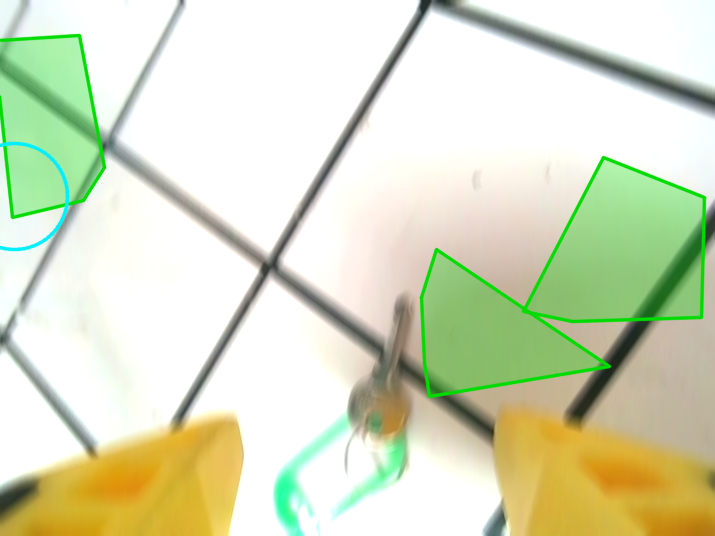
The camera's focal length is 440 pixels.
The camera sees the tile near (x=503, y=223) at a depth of 12 cm.
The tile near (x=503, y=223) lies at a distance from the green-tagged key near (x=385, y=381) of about 6 cm.
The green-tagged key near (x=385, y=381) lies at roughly 13 cm from the camera.
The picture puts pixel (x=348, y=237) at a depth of 14 cm.
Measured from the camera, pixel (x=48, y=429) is 18 cm away.
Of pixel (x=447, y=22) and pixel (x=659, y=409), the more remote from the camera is pixel (x=447, y=22).
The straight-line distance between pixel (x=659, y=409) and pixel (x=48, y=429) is 22 cm.
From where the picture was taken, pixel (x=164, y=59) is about 18 cm away.
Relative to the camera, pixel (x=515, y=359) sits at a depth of 12 cm.
